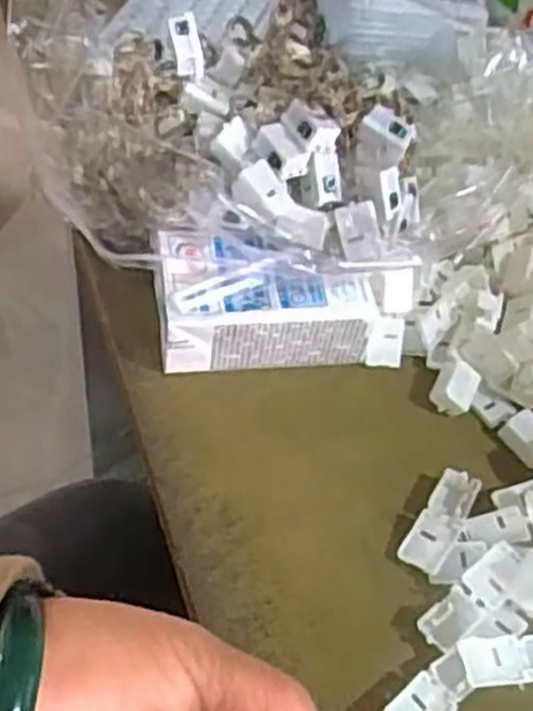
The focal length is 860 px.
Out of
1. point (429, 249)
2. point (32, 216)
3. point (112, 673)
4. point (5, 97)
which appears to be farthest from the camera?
point (5, 97)

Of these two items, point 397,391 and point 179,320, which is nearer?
point 179,320

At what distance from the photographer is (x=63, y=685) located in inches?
8.95

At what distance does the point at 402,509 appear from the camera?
0.409 m

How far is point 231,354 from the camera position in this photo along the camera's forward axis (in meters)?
0.434

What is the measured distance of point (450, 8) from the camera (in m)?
0.560

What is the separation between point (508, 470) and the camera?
0.433 m

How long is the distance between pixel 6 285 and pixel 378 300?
1.039 m

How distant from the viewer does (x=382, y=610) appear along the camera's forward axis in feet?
1.248

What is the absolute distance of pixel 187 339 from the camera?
1.369ft

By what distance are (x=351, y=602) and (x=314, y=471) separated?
2.60 inches

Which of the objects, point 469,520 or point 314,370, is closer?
point 469,520

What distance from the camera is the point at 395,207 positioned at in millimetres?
433

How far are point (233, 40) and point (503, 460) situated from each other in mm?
259

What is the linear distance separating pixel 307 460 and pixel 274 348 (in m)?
0.059

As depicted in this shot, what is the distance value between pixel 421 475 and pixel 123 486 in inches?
7.55

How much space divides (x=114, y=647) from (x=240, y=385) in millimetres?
219

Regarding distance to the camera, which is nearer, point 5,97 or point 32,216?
point 32,216

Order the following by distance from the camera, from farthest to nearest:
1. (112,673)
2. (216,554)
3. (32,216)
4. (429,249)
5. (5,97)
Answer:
(5,97) > (32,216) > (429,249) > (216,554) > (112,673)

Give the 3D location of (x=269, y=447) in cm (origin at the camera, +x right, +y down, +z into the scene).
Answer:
(0.2, 4.6, 42.4)

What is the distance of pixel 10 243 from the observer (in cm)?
140.5

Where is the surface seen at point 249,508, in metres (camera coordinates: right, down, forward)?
(-0.008, 0.072, 0.402)

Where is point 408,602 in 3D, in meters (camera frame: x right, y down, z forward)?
(0.063, 0.110, 0.383)
